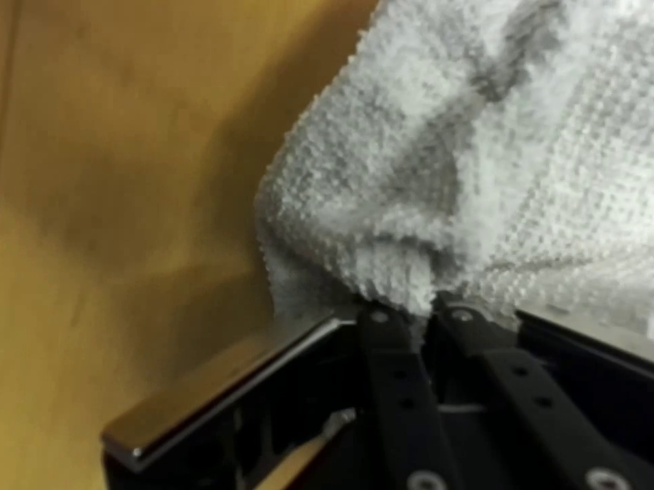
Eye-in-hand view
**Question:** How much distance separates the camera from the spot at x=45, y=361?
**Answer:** 17.8 cm

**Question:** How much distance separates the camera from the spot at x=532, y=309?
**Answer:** 12.7 cm

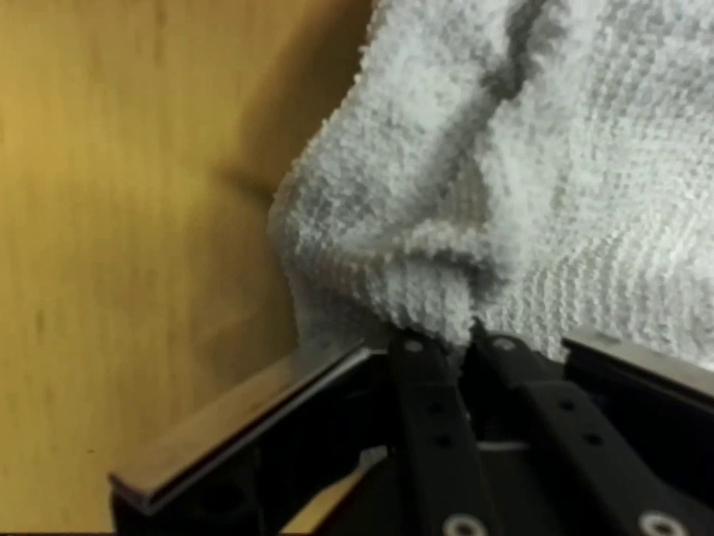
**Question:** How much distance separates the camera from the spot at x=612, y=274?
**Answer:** 15.1 cm

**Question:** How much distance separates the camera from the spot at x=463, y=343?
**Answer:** 13.3 cm

